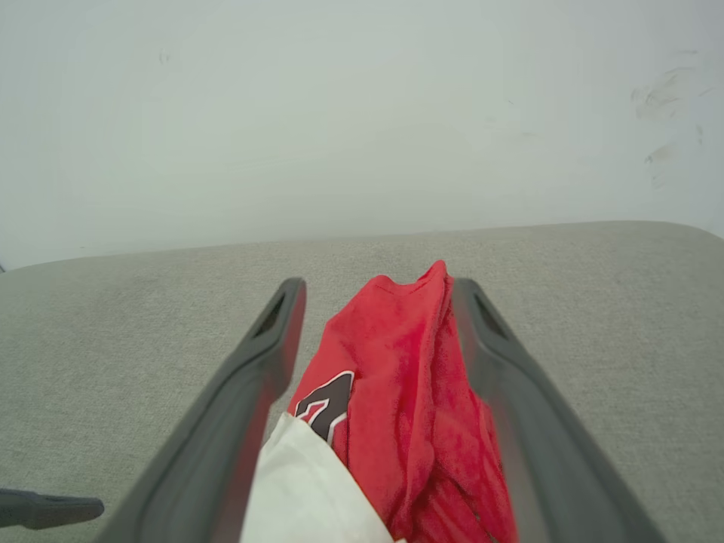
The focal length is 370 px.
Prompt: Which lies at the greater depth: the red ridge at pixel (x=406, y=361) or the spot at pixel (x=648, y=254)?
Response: spot at pixel (x=648, y=254)

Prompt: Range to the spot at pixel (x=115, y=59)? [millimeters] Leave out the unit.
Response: 586

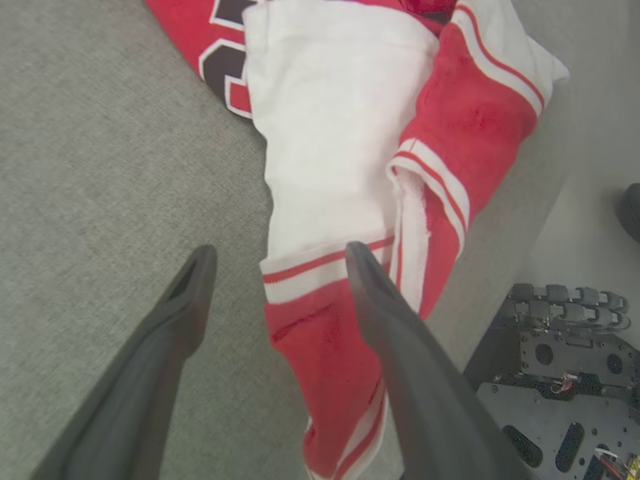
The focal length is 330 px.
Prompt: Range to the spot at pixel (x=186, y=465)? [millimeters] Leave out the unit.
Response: 132

